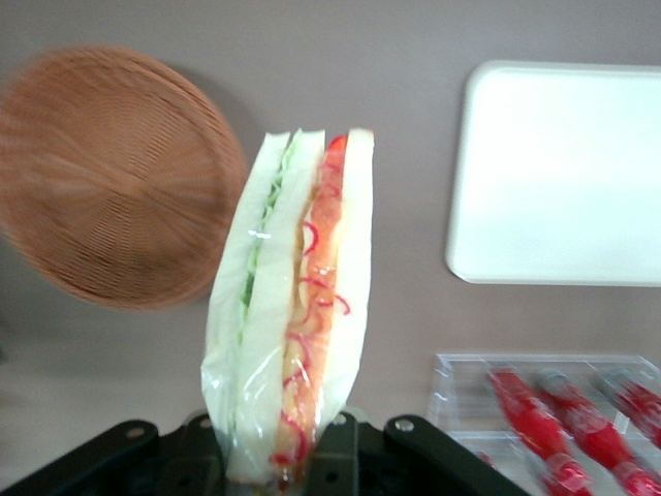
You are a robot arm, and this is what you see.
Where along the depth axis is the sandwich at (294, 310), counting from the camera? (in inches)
5.0 in
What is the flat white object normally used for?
It is normally used for holding or carrying food and other items.
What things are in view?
A wrapped sandwich held by a black gripper, a round wicker basket, a white tray, and a clear container with red bottle-like items are in view.
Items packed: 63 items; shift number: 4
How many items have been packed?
63 items
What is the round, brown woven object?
It is a wicker basket.
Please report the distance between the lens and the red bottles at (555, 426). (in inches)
18.3 in
